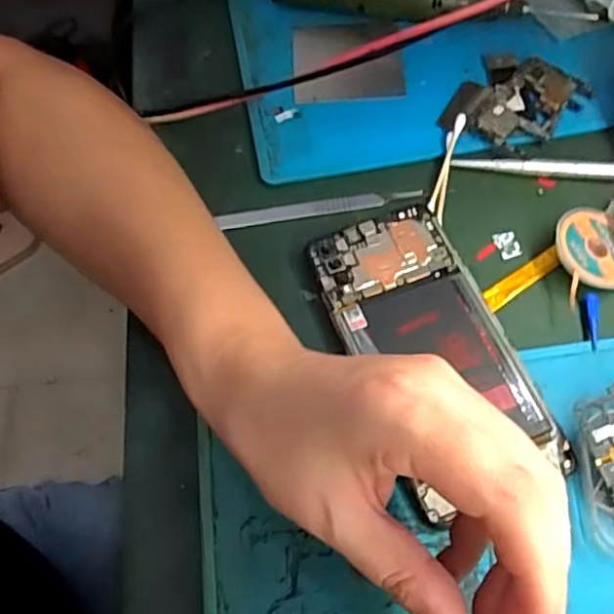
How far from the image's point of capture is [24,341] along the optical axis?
1.196 meters

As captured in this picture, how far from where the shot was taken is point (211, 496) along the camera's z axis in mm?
266

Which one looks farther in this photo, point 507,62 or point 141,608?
point 507,62

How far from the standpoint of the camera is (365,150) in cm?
36.2

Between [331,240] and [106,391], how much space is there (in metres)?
0.987

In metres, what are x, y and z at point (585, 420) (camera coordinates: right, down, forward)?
(0.119, 0.048, 0.253)

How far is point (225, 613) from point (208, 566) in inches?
0.81

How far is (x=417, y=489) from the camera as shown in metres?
0.256

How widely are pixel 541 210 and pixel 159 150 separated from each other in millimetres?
203

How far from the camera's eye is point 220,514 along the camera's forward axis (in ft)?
0.860

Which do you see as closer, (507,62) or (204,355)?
(204,355)

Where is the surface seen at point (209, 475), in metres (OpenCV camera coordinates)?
(-0.043, 0.075, 0.269)

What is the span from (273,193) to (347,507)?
20.9 cm

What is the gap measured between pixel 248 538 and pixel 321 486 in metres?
0.081

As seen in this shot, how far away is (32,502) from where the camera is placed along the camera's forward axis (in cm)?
54.5

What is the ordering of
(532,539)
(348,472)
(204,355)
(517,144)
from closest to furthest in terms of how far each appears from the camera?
1. (532,539)
2. (348,472)
3. (204,355)
4. (517,144)

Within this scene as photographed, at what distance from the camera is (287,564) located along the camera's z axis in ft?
0.823

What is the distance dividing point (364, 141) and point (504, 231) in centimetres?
9.7

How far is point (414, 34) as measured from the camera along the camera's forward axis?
0.304 meters

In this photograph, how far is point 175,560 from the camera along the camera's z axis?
0.846 feet

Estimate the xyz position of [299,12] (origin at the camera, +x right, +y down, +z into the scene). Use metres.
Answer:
(-0.004, -0.188, 0.423)

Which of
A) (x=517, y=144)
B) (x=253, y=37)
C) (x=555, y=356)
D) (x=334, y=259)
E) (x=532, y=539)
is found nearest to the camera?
(x=532, y=539)

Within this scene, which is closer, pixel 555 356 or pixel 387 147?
pixel 555 356
